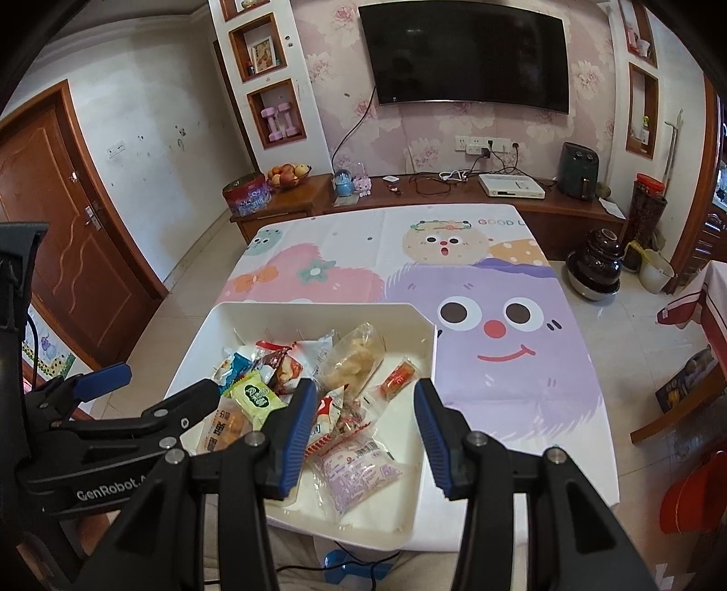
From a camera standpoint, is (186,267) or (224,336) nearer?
(224,336)

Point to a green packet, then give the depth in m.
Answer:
(257, 398), 0.260 m

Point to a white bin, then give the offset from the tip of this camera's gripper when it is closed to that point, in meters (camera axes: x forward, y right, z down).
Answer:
[405, 432], offset (0.164, 0.045, 0.098)

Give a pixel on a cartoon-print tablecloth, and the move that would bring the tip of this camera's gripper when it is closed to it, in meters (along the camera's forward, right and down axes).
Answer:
[500,364], offset (0.197, 0.175, 0.030)

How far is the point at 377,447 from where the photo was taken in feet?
0.851

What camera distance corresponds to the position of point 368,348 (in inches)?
12.63

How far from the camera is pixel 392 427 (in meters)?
0.299

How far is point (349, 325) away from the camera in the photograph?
34.7 cm

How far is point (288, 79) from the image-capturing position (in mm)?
1049

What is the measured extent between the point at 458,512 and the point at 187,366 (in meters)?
0.373

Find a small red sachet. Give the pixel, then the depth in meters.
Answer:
[398,378], 0.323 meters

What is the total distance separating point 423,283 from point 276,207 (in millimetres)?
1066

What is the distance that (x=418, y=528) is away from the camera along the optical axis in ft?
0.711

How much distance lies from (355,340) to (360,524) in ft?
0.684

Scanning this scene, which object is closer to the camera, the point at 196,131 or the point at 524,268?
the point at 524,268

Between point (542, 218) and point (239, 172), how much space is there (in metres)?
3.018

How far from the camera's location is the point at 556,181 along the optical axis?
48.38 inches

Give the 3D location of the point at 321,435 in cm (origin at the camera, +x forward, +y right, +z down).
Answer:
(23.4, -3.9, 11.1)

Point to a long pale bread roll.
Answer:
(355, 359)

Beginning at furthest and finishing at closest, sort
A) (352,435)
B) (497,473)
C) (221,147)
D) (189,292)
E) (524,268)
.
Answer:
(221,147), (189,292), (524,268), (352,435), (497,473)

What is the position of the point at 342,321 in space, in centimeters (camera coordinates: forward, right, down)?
(34.5, -2.7, 1.1)

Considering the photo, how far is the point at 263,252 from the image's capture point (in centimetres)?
61.8
